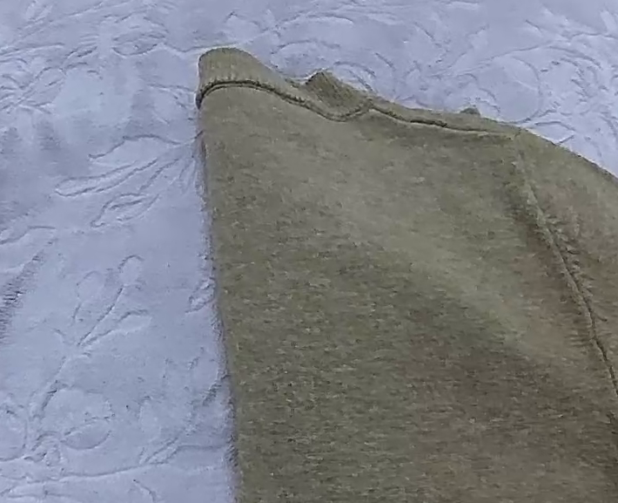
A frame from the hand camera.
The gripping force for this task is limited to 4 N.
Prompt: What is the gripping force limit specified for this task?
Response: 4 N

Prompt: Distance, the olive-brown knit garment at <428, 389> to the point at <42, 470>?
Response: About 169 millimetres

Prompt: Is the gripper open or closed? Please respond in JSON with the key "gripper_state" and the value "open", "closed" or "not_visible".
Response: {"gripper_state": "not_visible"}

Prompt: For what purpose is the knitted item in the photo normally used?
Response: Wearing on the upper body for warmth

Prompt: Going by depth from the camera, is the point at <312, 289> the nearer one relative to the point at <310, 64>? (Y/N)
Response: Y

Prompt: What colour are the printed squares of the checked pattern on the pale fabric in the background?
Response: It is not checked; it has raised leafy motifs.

